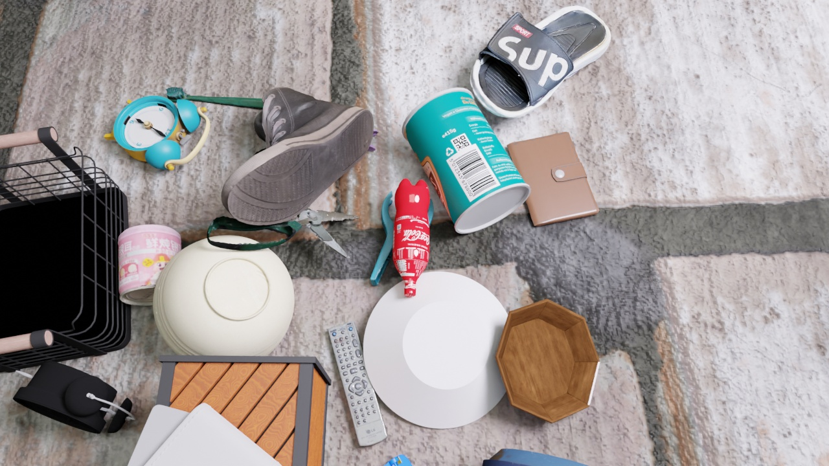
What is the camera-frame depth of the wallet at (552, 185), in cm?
75.9
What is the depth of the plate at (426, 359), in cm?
65.1
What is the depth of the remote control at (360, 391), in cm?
65.7
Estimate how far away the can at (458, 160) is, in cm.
71.6
